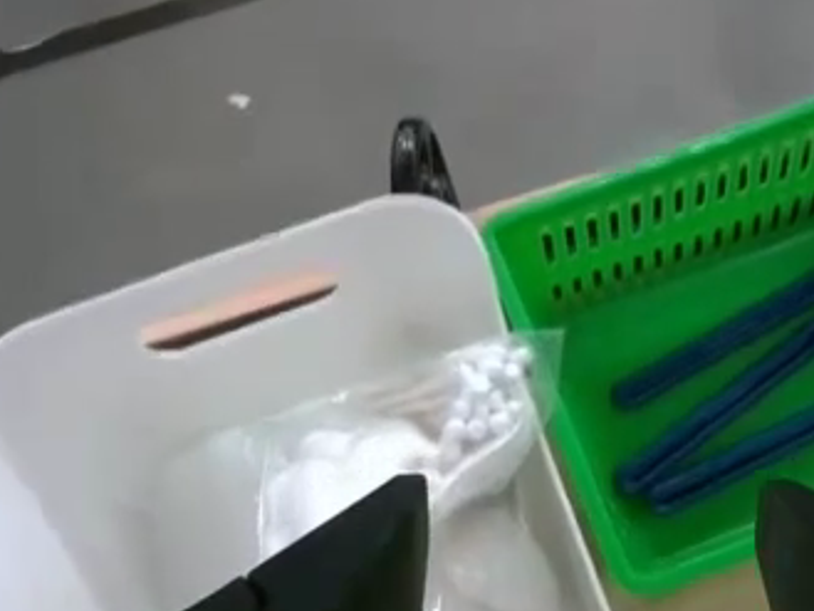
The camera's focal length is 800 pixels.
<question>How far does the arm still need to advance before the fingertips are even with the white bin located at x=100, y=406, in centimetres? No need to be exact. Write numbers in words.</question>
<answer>twelve centimetres</answer>
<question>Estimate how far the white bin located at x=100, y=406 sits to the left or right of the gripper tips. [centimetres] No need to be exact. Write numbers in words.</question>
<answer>left thirteen centimetres</answer>
